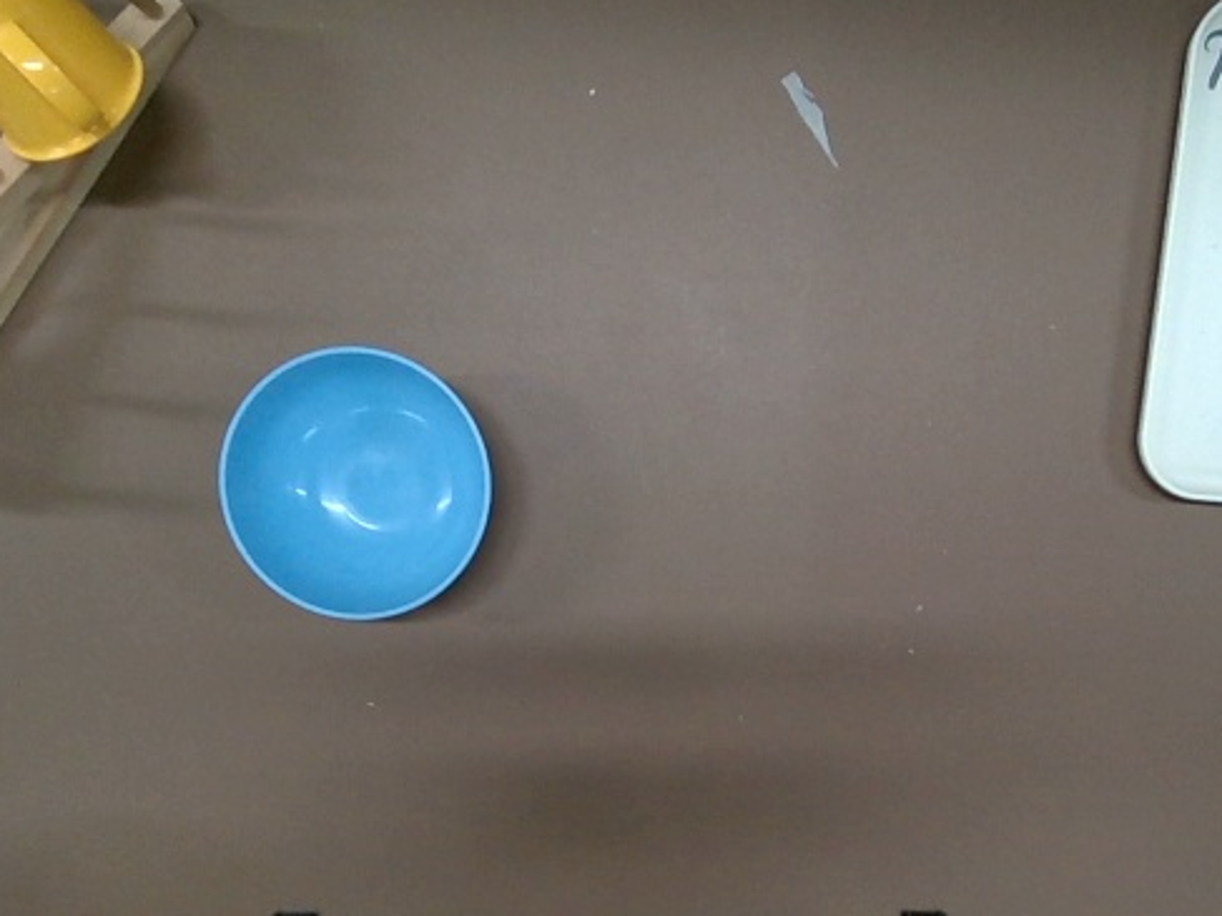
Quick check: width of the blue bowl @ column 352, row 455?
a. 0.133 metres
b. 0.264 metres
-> a. 0.133 metres
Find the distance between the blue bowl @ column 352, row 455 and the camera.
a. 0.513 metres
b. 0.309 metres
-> a. 0.513 metres
